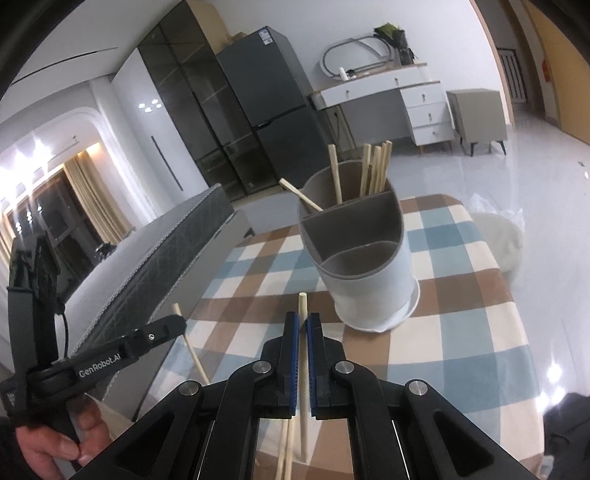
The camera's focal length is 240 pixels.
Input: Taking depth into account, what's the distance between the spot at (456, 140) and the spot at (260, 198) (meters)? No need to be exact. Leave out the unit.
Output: 1.9
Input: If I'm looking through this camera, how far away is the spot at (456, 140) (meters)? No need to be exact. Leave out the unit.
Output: 1.6
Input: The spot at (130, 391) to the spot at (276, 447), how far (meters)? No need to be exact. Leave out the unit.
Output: 0.7
